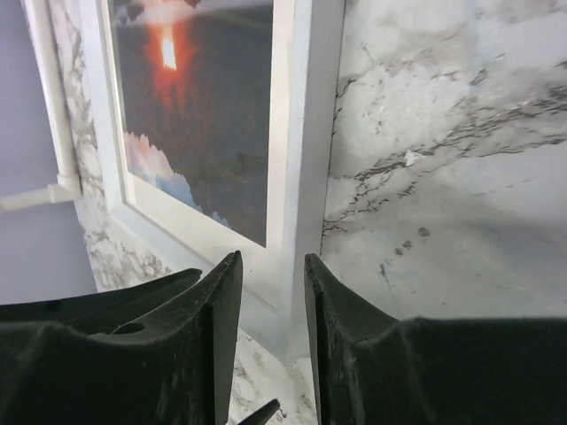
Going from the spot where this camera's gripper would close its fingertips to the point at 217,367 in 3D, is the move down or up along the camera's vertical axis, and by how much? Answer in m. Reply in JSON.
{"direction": "down", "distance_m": 0.023}

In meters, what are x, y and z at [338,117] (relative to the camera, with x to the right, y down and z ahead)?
(0.029, -0.054, 0.193)

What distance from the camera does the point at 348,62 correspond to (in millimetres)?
180

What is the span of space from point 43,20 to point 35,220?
37.9 centimetres

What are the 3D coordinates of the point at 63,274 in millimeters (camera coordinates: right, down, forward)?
(-476, 126, 733)

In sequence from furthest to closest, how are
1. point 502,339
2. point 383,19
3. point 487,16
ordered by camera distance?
point 383,19
point 487,16
point 502,339

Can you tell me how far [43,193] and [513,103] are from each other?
26.63 inches

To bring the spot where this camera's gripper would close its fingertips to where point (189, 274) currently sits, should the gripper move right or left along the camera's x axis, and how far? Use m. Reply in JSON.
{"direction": "left", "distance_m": 0.056}

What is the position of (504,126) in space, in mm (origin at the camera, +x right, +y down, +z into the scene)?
(87, -35, 137)

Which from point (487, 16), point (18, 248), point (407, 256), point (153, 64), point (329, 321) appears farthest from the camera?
point (18, 248)

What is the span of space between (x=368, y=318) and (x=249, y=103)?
18.8cm

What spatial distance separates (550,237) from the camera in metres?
0.134

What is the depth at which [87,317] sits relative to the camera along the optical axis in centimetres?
18.6

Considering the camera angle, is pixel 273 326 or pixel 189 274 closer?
pixel 189 274

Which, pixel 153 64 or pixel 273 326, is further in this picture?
pixel 153 64

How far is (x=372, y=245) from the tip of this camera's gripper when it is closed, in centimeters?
7.3

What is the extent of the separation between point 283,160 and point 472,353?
0.201 metres

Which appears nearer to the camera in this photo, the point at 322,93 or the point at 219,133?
the point at 322,93

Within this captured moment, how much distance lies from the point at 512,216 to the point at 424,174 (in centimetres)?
4.1

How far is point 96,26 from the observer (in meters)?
0.372

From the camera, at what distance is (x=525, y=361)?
31 mm

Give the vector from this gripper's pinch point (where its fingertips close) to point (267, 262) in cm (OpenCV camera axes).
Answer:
(-0.9, 1.7, 11.6)

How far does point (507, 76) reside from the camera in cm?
13.2

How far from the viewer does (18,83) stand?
2.192 ft

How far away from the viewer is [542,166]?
0.430 ft

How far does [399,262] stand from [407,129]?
70 mm

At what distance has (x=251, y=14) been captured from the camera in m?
0.210
